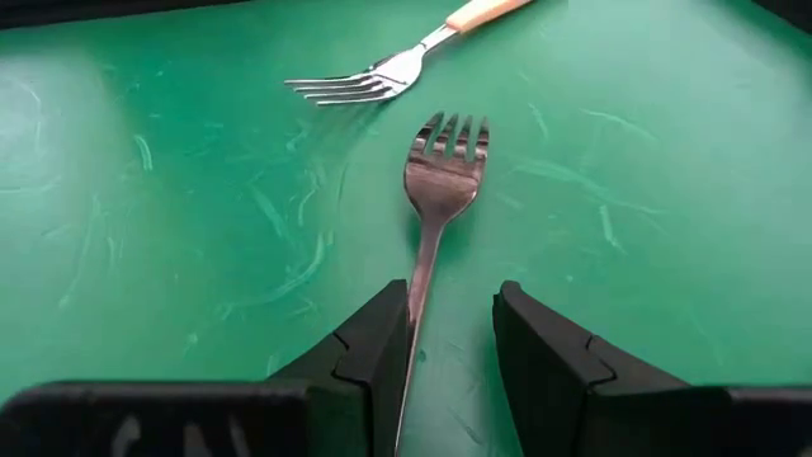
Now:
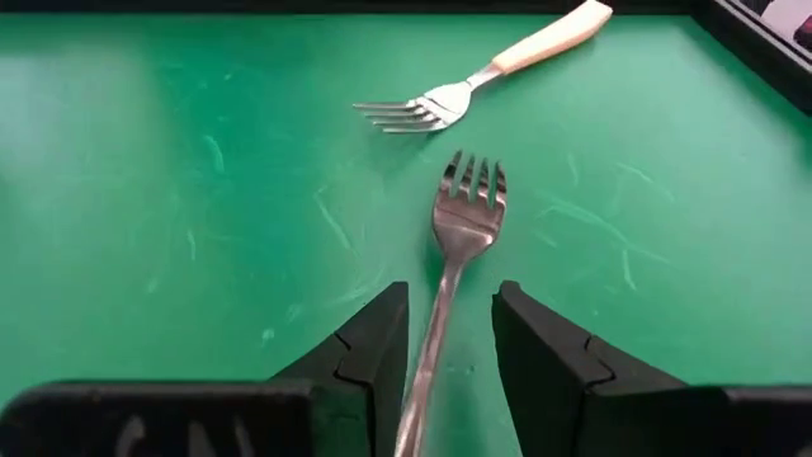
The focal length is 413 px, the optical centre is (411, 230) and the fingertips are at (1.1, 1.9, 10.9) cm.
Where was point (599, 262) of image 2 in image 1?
[574, 222]
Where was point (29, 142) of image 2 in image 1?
out of view
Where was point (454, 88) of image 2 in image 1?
[404, 54]
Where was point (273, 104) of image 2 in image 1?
[206, 90]
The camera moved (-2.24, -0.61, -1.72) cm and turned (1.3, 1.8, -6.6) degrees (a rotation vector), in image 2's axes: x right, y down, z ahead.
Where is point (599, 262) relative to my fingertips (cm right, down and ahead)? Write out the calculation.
In image 1: (574, 222)
Lens distortion: small
Without the rotation = (574, 222) rotated by (-1.3, -1.8, 6.6) degrees = (559, 249)
Parallax in x = 559 - 599 = -40 px
Pixels from centre = 559 - 411 = 148 px
Depth = (focal length * move right - pixels from centre * move ahead) / parallax = (413 * (-2.24) - 148 * (-1.72)) / (-40) = (-925.12 - (-254.56)) / (-40) = -670.56 / (-40) = 16.8 cm
Right of the camera = (x - centre x) * depth / focal length = (599 - 411) * 16.8 / 413 = 7.6 cm
Down from the camera = (y - centre y) * depth / focal length = (262 - 230) * 16.8 / 413 = 1.3 cm
From the fingertips = (right, down, depth) - fingertips = (7.6, 1.3, 16.8) - (1.1, 1.9, 10.9) = (6.5, -0.6, 5.9) cm
Between the fingers? no
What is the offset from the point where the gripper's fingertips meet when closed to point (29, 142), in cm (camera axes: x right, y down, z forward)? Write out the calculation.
In image 1: out of view, so can't triangulate
Depth by eye ≈ 16.8 cm
Right of the camera ≈ -15.8 cm
Down from the camera ≈ -3.6 cm
From the fingertips = (right, down, depth) - fingertips = (-15.8, -3.6, 16.8) - (1.1, 1.9, 10.9) = (-16.9, -5.5, 5.9) cm
Between the fingers? no
